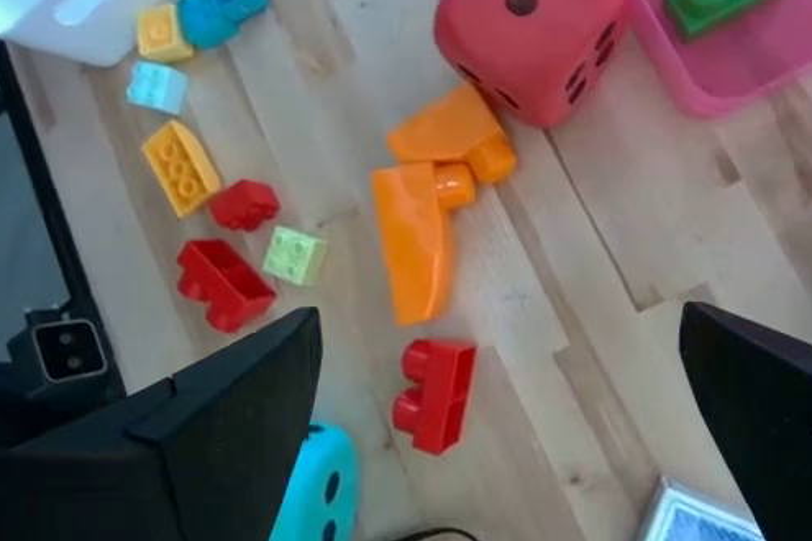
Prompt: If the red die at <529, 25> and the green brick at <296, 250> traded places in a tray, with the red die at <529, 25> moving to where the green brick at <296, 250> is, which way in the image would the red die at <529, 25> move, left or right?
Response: Left.

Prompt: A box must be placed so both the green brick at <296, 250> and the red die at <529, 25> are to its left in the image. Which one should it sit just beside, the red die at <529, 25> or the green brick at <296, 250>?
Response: The red die.

